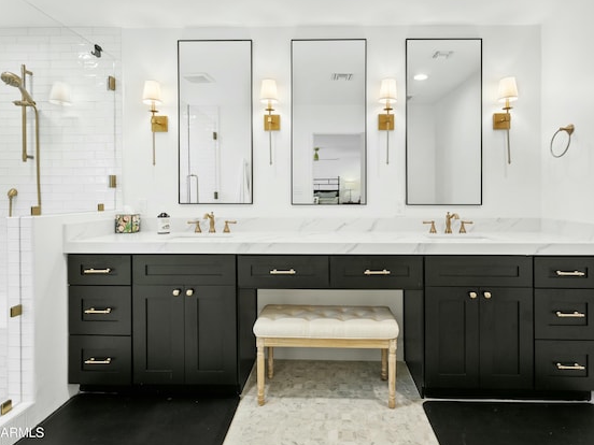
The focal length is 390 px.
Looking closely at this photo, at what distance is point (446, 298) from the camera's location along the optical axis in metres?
2.09

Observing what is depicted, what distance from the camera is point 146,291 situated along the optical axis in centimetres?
221

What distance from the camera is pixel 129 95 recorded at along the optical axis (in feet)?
9.43

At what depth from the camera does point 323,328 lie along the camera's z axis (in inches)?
81.3

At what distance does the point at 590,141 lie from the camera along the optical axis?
7.05 feet

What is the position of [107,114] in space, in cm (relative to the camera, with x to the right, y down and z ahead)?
(-134, -77, 282)

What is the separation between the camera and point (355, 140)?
9.02 ft

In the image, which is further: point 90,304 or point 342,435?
point 90,304

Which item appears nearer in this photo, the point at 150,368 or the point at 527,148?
the point at 150,368

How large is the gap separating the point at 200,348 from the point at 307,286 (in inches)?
27.0

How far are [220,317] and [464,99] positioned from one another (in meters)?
2.19

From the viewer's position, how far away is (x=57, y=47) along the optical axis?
2.57 m

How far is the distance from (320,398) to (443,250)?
1.09m

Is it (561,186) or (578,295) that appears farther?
(561,186)

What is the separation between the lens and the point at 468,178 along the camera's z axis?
107 inches

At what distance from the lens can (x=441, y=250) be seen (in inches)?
82.3

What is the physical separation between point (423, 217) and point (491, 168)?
1.94 ft

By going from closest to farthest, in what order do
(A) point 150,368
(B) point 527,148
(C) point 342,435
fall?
1. (C) point 342,435
2. (A) point 150,368
3. (B) point 527,148

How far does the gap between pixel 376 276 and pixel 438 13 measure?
1.83m

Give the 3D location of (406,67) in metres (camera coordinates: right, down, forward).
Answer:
(0.77, -1.10, 2.73)

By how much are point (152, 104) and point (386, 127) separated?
1.67 meters

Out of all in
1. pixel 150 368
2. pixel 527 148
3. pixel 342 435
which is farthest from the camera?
pixel 527 148

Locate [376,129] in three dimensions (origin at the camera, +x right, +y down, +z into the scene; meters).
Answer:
(0.57, -0.66, 2.76)
